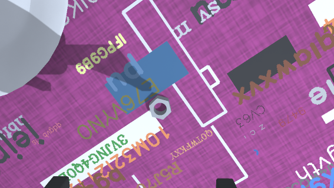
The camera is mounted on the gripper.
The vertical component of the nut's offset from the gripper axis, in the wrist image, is four millimetres up.
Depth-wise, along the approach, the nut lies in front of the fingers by eighty-nine millimetres.
